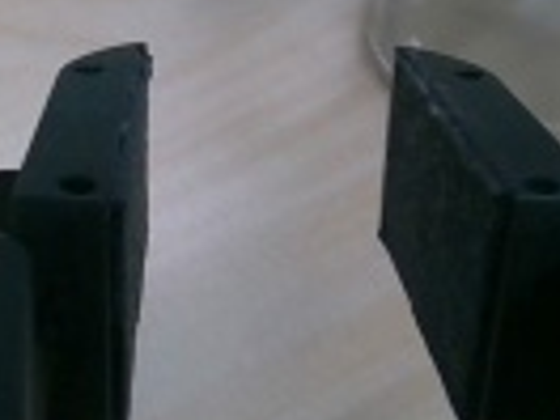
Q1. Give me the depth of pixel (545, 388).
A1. Around 3.5 inches

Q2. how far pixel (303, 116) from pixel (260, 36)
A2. Around 0.9 inches

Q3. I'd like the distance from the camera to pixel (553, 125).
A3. Around 7.4 inches

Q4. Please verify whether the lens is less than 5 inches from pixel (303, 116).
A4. No

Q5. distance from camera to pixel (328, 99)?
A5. Around 7.3 inches

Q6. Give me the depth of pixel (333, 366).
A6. Around 6.2 inches

